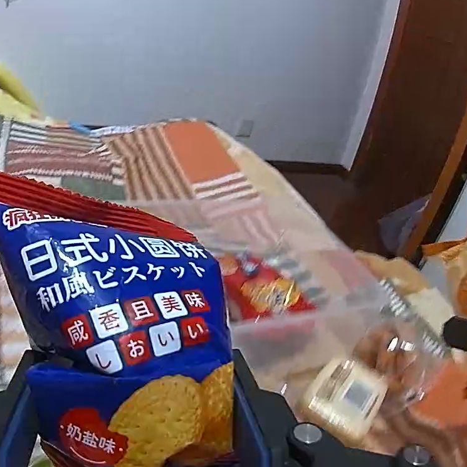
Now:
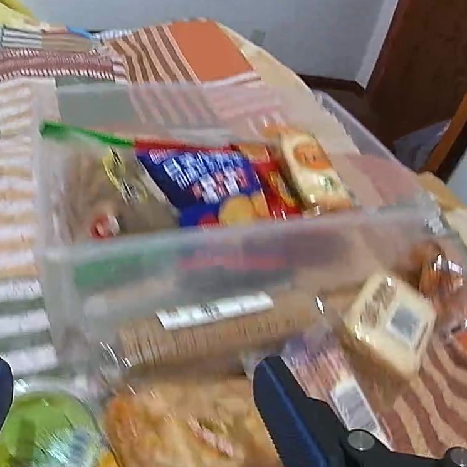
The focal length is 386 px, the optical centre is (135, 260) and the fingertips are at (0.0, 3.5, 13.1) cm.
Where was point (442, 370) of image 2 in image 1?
[398, 433]
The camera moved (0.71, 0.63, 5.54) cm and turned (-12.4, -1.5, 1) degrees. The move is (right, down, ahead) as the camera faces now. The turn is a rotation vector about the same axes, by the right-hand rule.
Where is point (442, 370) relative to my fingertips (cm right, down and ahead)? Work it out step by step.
Match in image 1: (398, 433)
Lens distortion: too large to triangulate
Estimated depth ≈ 19.4 cm
Right of the camera ≈ 21.1 cm
Down from the camera ≈ 7.6 cm
Offset = (right, down, depth) - fingertips = (21.1, 7.6, 19.4) - (0.0, 3.5, 13.1) = (21.1, 4.1, 6.3) cm
Between the fingers? no
